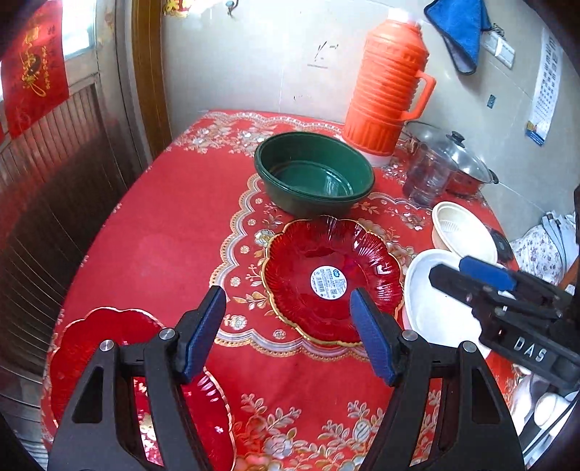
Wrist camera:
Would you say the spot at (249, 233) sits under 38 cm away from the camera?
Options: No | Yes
Yes
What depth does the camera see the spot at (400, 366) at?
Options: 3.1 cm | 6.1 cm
6.1 cm
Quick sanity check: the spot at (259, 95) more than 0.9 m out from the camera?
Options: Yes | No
No
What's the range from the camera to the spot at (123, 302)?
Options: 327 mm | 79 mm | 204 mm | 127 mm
204 mm
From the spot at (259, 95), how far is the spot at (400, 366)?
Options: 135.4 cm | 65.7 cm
65.7 cm
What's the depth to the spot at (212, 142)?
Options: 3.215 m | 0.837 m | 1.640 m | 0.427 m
0.427 m
